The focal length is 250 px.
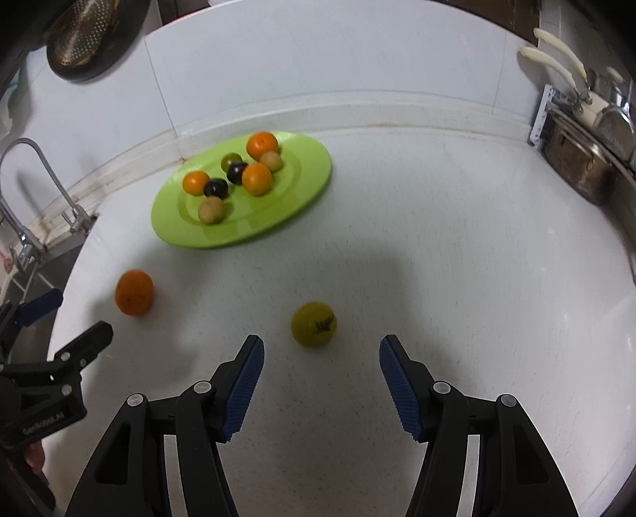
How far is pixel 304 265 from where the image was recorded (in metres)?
0.194

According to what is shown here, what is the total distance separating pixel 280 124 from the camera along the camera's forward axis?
1.047 feet

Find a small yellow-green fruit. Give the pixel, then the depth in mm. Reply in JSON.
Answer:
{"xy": [313, 323], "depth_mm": 140}

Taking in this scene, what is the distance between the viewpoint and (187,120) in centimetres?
28.8

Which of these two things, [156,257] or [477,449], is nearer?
[477,449]

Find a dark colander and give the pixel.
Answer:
(88,40)

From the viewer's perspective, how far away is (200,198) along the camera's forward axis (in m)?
0.251

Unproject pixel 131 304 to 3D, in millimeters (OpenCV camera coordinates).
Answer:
(-156, 25, 156)

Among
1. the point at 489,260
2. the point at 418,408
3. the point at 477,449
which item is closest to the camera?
the point at 418,408

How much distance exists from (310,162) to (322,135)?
0.371ft

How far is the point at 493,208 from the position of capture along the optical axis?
221 millimetres

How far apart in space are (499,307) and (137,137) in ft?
1.762

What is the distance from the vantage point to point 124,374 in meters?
0.145

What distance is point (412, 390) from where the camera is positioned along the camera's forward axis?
7.4cm

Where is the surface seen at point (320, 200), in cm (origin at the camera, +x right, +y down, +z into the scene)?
(-0.1, -7.3, 23.7)

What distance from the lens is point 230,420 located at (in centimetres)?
6.7

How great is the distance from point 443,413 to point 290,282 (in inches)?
5.65

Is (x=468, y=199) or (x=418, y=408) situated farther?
(x=468, y=199)

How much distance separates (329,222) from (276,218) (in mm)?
49
